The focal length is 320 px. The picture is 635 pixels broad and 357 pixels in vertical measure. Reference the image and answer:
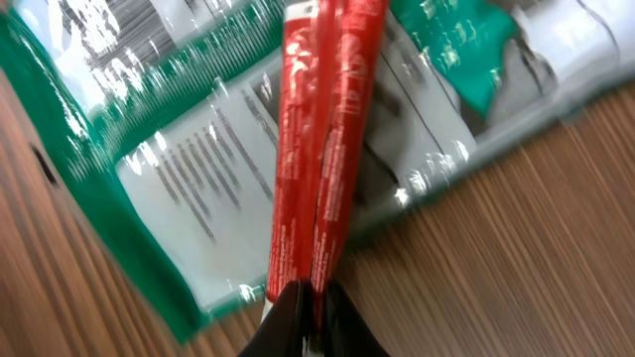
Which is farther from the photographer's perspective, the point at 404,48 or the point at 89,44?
the point at 89,44

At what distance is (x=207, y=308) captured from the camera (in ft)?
0.388

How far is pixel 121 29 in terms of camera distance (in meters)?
0.111

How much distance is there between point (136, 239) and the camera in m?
0.116

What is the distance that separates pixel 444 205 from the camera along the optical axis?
10.4cm

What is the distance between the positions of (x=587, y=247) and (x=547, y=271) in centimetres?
1.3

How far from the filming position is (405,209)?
0.105 meters

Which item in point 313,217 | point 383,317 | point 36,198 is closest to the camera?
point 313,217

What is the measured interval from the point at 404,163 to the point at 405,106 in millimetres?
18

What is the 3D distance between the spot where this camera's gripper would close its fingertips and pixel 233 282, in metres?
0.035

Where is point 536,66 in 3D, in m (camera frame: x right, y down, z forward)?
(0.066, -0.033, 0.094)

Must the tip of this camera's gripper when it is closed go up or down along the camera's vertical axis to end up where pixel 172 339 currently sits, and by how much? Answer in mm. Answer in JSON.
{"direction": "down", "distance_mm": 30}

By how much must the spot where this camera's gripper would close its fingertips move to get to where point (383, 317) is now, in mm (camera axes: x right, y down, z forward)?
(24, 13, 15)

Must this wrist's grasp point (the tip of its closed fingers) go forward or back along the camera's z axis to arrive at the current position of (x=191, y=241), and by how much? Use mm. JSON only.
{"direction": "forward", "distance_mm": 20}

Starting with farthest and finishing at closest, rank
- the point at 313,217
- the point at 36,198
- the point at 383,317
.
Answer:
the point at 36,198 > the point at 383,317 > the point at 313,217

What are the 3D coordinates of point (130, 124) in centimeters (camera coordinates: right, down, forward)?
(-6.4, -1.9, 11.1)

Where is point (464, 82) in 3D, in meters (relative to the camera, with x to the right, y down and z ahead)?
(0.042, -0.027, 0.089)

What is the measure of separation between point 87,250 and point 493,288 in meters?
0.154

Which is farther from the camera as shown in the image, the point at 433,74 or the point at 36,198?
the point at 36,198

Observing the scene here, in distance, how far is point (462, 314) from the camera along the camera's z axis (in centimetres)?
10.4

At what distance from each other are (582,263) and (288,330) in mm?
93

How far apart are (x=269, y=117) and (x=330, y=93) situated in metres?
0.027

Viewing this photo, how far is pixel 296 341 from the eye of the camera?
68 mm

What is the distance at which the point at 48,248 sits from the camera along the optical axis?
0.136m

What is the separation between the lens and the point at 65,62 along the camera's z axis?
0.116 m

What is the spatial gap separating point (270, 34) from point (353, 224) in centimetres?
6.3

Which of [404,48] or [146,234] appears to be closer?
[404,48]
